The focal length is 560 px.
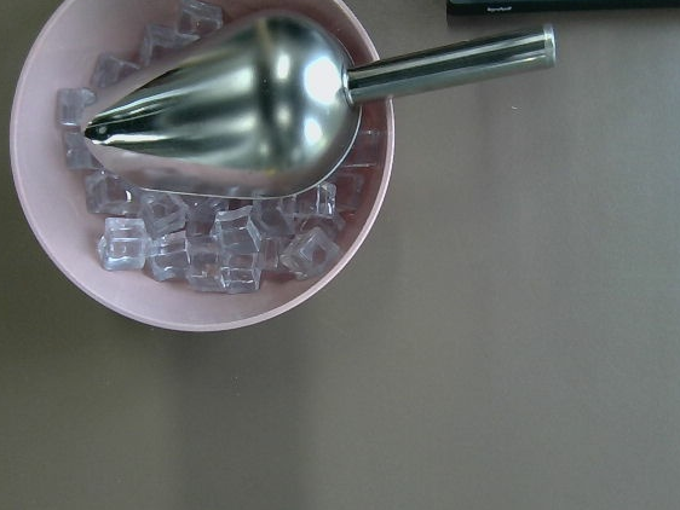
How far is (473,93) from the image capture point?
1.231 ft

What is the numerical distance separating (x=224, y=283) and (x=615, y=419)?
0.271m

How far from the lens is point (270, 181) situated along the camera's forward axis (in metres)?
0.289

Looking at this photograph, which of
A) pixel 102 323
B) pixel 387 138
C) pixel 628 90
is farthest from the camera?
pixel 102 323

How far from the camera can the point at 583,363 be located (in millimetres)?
368

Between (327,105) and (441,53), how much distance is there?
0.189ft

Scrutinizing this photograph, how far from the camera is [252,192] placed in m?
0.299

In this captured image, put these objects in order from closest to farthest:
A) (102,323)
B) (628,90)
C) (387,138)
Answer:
(387,138) → (628,90) → (102,323)

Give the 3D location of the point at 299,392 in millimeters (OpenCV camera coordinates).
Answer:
(-28, 94, 383)

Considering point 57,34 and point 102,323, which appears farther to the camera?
point 102,323

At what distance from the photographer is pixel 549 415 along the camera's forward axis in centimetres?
36.9

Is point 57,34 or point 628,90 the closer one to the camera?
point 57,34

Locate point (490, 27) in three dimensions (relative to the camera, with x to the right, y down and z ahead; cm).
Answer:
(10.2, -15.4, 37.5)

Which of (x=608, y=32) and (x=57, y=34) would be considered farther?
(x=608, y=32)

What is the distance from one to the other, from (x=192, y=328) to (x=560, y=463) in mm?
258

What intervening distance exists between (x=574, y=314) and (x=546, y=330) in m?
0.021

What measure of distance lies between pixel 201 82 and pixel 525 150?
214 mm

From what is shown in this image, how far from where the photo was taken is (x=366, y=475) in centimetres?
37.9

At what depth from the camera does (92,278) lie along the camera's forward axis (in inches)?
11.92

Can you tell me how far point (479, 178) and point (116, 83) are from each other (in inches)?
9.04

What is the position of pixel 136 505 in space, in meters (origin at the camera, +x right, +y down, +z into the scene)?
(-0.141, 0.174, 0.391)

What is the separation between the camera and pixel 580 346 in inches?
14.50

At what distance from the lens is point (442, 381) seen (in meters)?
0.375
